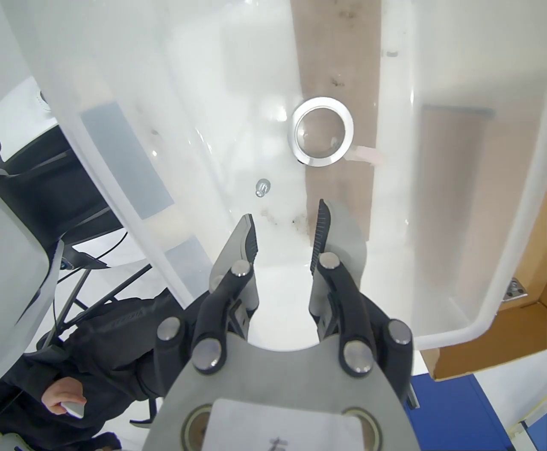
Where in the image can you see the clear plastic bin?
(504,272)

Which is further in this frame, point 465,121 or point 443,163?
point 443,163

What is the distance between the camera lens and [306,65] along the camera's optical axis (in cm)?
14.4

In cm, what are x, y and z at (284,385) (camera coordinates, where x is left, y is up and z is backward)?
(0.0, -4.5, -5.3)

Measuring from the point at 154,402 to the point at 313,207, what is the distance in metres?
1.211

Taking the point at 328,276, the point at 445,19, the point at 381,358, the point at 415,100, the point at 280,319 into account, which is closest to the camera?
the point at 381,358

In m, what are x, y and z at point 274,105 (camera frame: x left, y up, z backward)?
(0.006, 0.085, -0.156)

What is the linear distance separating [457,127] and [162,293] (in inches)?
33.12

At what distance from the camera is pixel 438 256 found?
0.176 m

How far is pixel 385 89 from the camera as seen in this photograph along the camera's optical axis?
152mm

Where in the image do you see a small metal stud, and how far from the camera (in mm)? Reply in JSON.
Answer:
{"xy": [262, 188], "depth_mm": 189}

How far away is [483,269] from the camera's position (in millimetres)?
127

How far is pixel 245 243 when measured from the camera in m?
0.107

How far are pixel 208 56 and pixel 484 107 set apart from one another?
17.4 centimetres

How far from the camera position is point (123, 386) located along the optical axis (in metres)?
0.660

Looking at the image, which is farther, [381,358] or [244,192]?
[244,192]

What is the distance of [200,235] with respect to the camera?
211mm

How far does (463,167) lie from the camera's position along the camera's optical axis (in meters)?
0.131

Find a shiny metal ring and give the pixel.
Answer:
(324,131)

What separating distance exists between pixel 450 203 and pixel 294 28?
16.7cm
